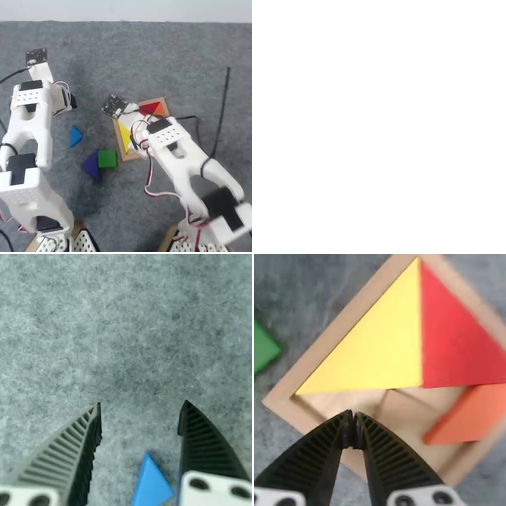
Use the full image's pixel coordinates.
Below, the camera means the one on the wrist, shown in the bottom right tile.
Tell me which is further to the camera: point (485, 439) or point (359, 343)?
point (485, 439)

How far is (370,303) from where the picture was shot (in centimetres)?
13.1

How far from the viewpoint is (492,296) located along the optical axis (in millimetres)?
150

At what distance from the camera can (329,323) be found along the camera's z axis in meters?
0.132

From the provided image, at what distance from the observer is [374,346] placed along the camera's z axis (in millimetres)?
136

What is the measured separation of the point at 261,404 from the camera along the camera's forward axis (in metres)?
0.131

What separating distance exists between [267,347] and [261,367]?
1.1cm

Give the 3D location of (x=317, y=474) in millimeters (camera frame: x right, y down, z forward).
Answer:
(-22, 33, 84)

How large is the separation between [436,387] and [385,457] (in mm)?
68

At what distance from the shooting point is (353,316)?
129 mm

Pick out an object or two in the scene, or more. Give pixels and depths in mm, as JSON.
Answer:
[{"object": "tray", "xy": [337, 333], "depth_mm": 129}]

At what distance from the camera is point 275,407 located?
0.422ft

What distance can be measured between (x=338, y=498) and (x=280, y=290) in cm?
13.0

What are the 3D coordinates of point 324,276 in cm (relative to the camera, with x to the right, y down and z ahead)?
(-3.0, -5.7, 12.9)

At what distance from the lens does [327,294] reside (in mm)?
130

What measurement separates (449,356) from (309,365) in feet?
0.270

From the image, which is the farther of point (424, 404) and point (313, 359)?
point (424, 404)
